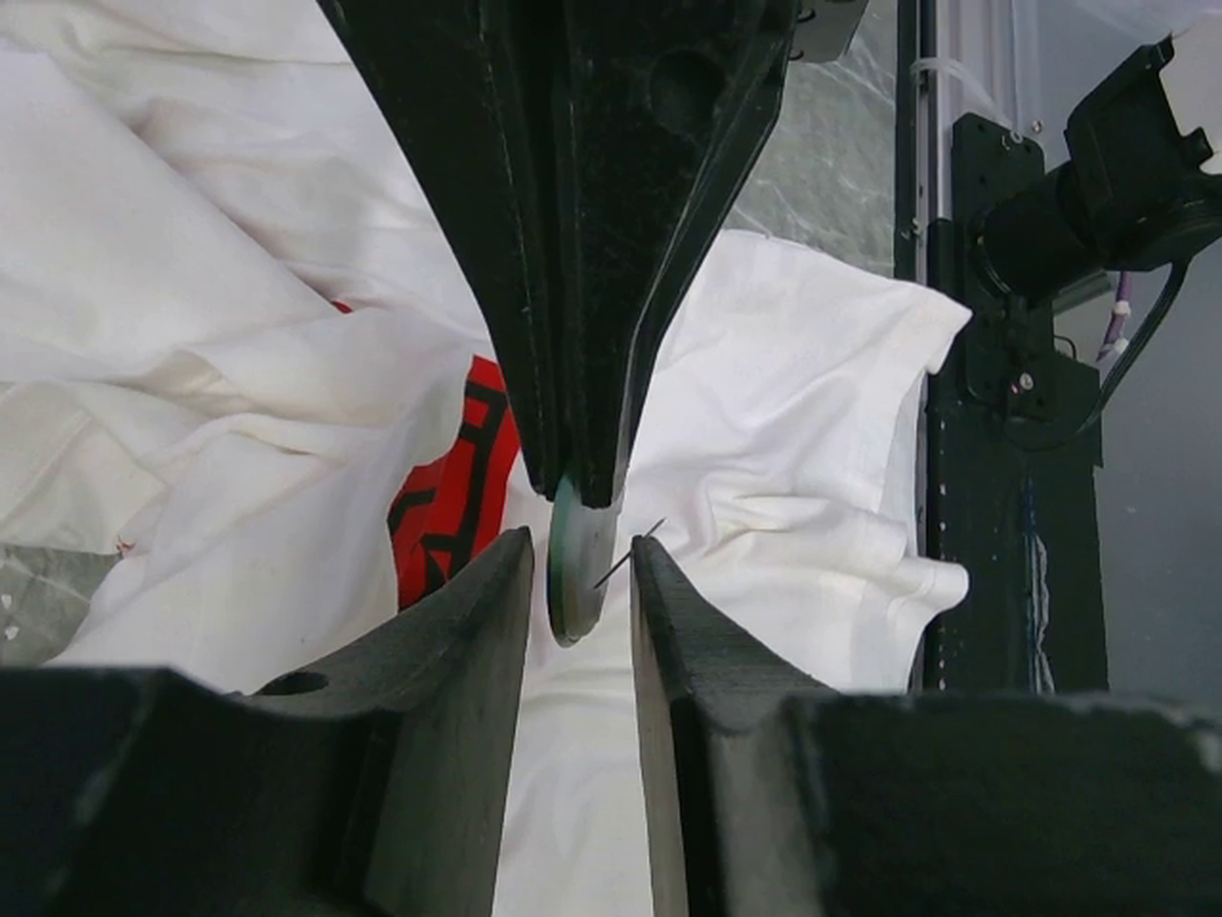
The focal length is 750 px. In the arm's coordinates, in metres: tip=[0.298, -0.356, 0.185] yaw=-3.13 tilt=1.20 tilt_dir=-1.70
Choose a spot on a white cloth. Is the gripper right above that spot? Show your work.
White cloth: at (252, 421)
Where the gripper would land: (578, 552)
Gap right in the image ≈ -0.078 m
Gap up in the image ≈ 0.053 m
Image right, in the arm's axes = (cos(yaw), sin(yaw)) = (cos(-3.13), sin(-3.13)) = (-1.000, -0.012)
Image up, in the arm's axes = (-sin(yaw), cos(yaw)) = (0.012, -1.000)
Move = gap right × image right + gap up × image up = -0.078 × (-1.000, -0.012) + 0.053 × (0.012, -1.000) = (0.079, -0.052) m
New position = tip + move = (0.298, -0.356) + (0.079, -0.052) = (0.377, -0.408) m
Distance to move = √(0.079² + (-0.052)²) = 0.095 m
Lined up (within 0.02 m)? 0.095 ≥ 0.02, so no
